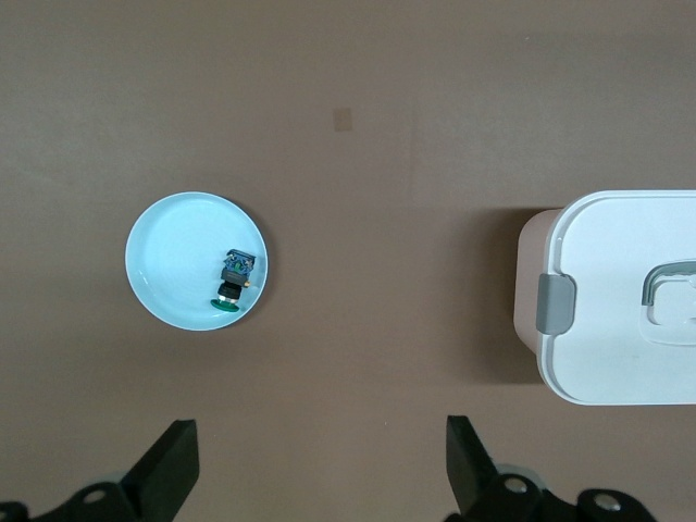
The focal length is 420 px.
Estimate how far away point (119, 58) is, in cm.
52.8
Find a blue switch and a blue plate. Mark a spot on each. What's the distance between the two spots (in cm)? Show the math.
Blue switch: pixel (234, 281), depth ≈ 54.6 cm
Blue plate: pixel (162, 266), depth ≈ 56.7 cm
Gap across the image ≈ 10.5 cm
Depth gap = 56.7 − 54.6 = 2.1 cm
Straight-line distance = √(gap across the image² + depth gap²) = √(10.5² + 2.1²) = 10.7 cm
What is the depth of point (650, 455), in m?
0.648
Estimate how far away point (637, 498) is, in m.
0.658
